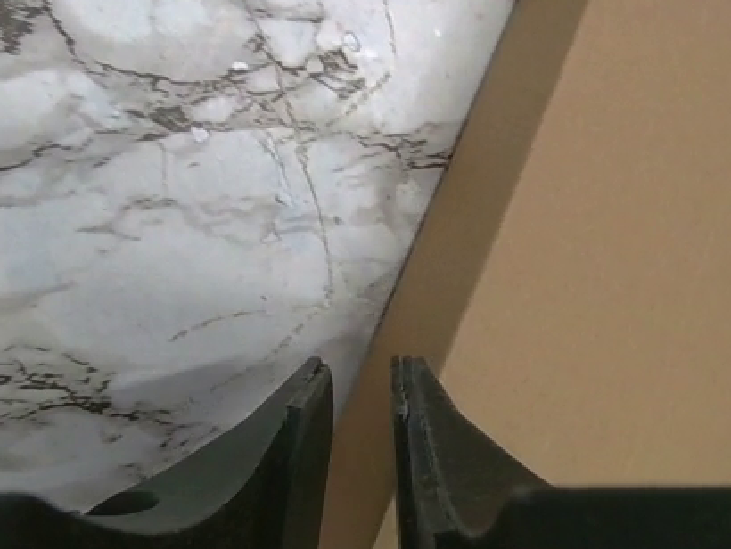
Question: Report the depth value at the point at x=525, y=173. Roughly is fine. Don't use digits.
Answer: Sixteen centimetres.

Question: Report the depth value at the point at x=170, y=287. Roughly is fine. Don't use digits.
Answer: Fifteen centimetres.

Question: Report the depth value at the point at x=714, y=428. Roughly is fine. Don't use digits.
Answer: Twenty-one centimetres.

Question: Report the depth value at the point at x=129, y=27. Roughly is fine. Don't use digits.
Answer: Fourteen centimetres.

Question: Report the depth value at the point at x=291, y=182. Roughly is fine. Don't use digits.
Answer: Sixteen centimetres.

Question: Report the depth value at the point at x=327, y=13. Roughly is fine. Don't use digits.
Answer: Sixteen centimetres.

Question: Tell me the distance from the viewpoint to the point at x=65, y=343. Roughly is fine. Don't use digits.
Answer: Fourteen centimetres.

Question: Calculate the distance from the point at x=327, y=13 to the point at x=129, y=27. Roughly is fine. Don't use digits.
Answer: Five centimetres.

